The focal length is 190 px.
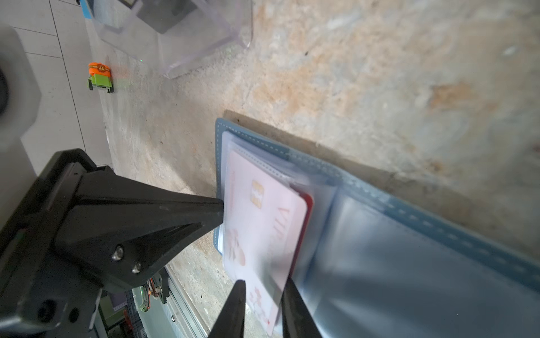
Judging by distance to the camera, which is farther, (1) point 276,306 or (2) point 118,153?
(2) point 118,153

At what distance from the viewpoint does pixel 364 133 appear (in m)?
0.068

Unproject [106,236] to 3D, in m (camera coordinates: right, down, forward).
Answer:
(-0.075, 0.025, 0.093)

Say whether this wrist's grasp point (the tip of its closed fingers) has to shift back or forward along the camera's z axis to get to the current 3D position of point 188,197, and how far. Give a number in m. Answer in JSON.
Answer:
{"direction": "forward", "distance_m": 0.025}

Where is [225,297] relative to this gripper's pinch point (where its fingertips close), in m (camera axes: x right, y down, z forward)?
(-0.031, 0.050, 0.083)

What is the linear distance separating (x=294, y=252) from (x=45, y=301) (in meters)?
0.103

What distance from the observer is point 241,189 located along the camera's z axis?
0.333ft

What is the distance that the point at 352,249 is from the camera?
0.071 metres

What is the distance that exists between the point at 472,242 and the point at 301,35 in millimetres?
87

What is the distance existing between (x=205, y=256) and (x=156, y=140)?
0.138 metres

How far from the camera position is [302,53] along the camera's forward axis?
79mm

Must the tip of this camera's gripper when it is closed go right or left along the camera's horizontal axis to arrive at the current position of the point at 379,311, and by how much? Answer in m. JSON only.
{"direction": "right", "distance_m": 0.044}

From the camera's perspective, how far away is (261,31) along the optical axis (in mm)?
91

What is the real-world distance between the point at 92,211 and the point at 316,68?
124mm

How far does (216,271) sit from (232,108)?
139 mm

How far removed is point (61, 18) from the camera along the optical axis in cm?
39.5

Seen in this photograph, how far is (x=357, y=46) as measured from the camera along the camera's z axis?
65mm

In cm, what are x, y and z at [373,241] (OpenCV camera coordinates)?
(3.9, 1.9, 6.6)

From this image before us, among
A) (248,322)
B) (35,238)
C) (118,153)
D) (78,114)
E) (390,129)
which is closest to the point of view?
(390,129)

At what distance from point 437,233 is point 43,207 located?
0.556 ft

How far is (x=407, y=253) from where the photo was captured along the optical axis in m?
0.060

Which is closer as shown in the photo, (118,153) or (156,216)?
(156,216)

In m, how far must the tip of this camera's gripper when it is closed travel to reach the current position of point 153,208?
0.071

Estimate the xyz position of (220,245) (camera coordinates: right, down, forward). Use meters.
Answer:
(-0.032, 0.048, 0.156)

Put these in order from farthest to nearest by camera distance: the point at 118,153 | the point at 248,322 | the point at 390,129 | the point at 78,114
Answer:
the point at 78,114 > the point at 118,153 > the point at 248,322 > the point at 390,129

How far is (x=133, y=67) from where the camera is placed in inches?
9.05

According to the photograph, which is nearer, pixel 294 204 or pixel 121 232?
pixel 294 204
